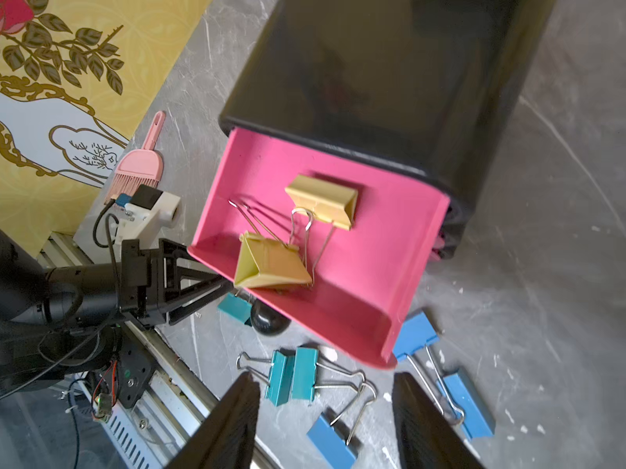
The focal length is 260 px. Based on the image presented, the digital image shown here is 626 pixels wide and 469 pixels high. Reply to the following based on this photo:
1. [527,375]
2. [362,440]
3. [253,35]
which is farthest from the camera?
[253,35]

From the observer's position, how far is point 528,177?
0.904 ft

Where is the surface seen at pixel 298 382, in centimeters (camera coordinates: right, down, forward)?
(-1.5, 15.5, 29.5)

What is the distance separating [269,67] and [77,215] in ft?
2.06

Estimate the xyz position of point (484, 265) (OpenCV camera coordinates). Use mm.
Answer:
(181, 30, 271)

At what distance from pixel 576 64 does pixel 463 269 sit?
252 mm

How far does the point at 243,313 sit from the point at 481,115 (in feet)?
1.03

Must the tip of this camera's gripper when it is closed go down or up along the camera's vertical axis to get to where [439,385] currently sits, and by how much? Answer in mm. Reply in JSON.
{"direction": "down", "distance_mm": 87}

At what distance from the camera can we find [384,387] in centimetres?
27.6

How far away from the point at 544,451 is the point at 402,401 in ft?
0.83

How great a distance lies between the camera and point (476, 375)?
250 mm

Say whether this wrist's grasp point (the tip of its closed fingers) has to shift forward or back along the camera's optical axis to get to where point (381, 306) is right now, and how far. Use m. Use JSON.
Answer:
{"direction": "forward", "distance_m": 0.077}

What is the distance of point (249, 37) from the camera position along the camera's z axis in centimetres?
50.4

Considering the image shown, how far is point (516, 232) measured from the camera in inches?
10.53

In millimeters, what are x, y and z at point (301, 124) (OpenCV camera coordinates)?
(-7, -64, 166)

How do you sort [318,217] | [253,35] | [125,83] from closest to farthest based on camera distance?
[318,217] < [253,35] < [125,83]

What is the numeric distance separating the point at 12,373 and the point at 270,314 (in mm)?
320

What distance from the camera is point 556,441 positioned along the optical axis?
219mm

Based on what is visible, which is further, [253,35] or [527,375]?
[253,35]

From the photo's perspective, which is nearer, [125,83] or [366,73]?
[366,73]

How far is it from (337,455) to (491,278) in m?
0.23

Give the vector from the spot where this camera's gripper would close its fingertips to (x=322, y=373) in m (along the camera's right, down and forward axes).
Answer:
(0.008, 0.098, 0.207)

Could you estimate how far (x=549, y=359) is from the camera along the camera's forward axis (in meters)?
0.23

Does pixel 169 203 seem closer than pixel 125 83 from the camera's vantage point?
Yes

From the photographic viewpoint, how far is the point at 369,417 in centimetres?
27.3

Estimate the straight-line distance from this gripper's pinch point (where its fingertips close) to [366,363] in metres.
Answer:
0.05

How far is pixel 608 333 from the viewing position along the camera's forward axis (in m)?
0.22
